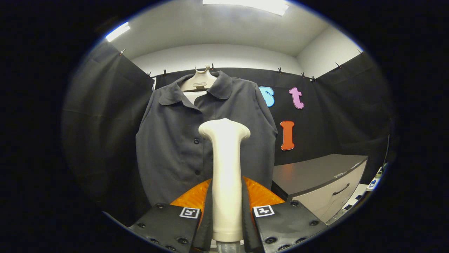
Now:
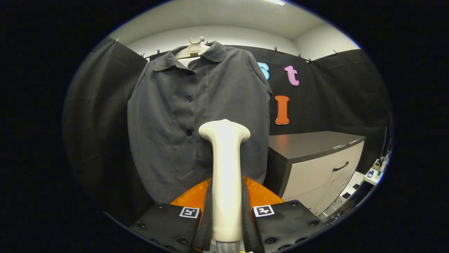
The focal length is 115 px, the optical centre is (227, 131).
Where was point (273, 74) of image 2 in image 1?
[278, 99]
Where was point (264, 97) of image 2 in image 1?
[269, 138]
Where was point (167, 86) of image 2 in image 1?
[175, 124]
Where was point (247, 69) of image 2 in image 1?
[254, 107]
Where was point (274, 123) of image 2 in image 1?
[279, 150]
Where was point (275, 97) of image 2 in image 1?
[281, 123]
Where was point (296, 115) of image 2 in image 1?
[301, 140]
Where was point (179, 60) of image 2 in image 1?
[185, 94]
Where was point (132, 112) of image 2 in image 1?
[140, 146]
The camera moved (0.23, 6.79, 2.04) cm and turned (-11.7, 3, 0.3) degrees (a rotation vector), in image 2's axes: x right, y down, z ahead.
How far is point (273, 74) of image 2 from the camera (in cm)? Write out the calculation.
Match in image 1: (278, 99)
Lens distortion: too large to triangulate
Estimated depth: about 102.6 cm
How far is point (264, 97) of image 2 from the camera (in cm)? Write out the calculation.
Match in image 1: (269, 138)
Lens distortion: too large to triangulate
Estimated depth: about 29.8 cm
